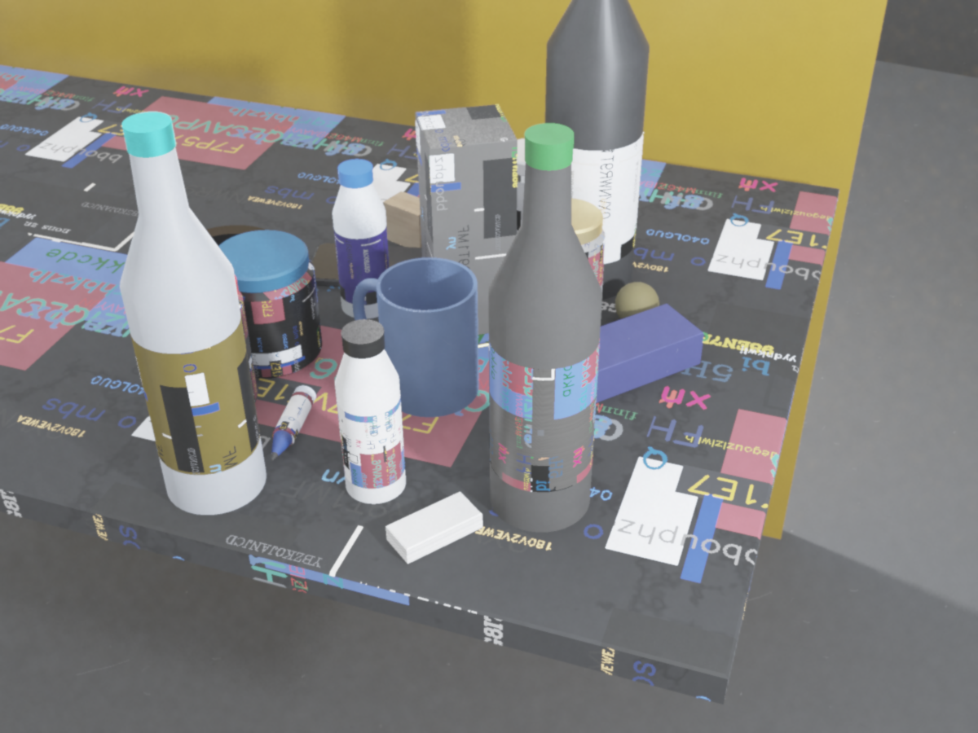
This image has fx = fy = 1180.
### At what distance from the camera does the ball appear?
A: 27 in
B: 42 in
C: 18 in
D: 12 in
B

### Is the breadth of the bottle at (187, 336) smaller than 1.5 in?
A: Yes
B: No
B

